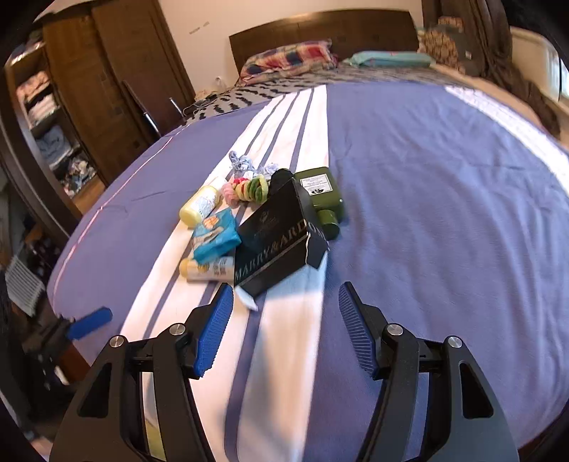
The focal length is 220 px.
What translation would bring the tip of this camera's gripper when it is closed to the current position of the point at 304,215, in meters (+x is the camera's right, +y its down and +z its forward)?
(0.012, -0.048, 0.007)

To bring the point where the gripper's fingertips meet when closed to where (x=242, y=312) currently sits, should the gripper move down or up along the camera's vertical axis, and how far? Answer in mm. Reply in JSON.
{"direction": "down", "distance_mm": 22}

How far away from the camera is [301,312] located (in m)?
0.140

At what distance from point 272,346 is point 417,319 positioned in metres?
0.095

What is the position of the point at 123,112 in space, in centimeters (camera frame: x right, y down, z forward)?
(-113.1, -86.4, 106.3)

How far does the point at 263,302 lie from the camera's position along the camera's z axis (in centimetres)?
15.5

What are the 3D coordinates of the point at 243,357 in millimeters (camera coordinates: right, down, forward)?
(-27, 83, 129)

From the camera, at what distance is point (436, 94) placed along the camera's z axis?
430mm

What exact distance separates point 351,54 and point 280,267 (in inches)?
69.55

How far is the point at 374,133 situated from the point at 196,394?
1.261 ft

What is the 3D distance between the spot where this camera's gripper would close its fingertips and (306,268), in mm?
40

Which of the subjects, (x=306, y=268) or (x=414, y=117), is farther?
(x=414, y=117)

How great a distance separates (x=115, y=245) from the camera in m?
0.295

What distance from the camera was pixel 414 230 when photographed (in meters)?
0.157

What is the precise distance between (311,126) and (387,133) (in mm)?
143

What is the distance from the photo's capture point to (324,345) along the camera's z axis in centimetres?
12.0

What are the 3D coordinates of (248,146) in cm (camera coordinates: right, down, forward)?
(-6.7, -16.6, 39.1)

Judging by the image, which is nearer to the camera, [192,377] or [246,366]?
[192,377]

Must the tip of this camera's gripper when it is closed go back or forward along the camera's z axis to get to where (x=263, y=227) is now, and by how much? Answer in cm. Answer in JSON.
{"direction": "forward", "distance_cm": 3.2}

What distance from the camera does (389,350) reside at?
63mm

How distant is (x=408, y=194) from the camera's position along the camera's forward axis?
0.613 ft

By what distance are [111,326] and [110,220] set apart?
305 millimetres

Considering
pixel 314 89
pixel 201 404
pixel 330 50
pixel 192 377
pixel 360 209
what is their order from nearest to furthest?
pixel 192 377 → pixel 201 404 → pixel 360 209 → pixel 314 89 → pixel 330 50

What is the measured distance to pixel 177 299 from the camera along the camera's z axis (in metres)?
0.182

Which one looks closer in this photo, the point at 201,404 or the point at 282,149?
the point at 201,404

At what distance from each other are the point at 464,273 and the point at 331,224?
11.2 centimetres

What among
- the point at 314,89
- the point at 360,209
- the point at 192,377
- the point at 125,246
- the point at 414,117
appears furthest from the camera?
the point at 314,89
